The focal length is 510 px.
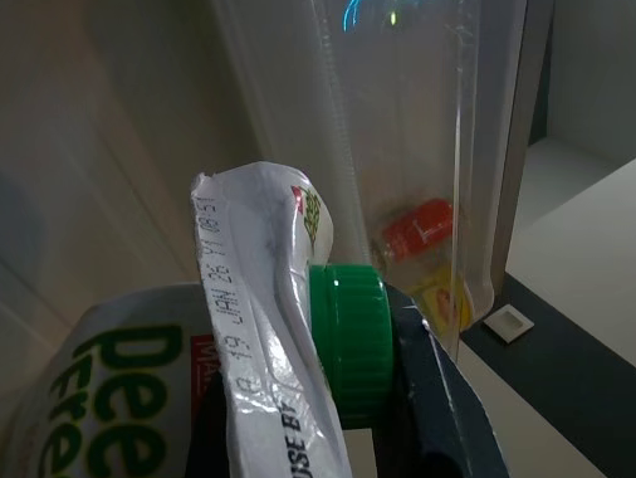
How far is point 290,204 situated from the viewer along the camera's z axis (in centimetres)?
9.0

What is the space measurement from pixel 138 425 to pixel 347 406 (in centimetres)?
3.8

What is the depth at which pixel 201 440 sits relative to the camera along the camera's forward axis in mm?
69

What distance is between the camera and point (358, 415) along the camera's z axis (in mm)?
75

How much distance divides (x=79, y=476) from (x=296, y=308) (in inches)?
1.94

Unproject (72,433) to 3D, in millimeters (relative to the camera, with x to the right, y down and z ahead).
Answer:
(-43, 34, 87)

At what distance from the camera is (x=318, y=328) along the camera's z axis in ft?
0.258

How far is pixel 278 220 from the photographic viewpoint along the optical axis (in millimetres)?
86

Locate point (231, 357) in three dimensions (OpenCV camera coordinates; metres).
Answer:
(-0.011, 0.015, 0.066)

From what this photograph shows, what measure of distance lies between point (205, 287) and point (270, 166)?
0.110 ft

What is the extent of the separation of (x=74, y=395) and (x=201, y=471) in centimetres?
3.8

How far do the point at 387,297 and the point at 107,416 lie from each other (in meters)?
0.053

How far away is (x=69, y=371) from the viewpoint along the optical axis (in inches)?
3.80

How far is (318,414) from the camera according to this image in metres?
0.066

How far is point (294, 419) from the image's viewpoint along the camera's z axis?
64 mm

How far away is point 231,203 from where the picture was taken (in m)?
0.085

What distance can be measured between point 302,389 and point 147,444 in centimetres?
3.5

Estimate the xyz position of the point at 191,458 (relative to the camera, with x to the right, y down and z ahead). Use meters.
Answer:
(-0.017, 0.030, 0.068)
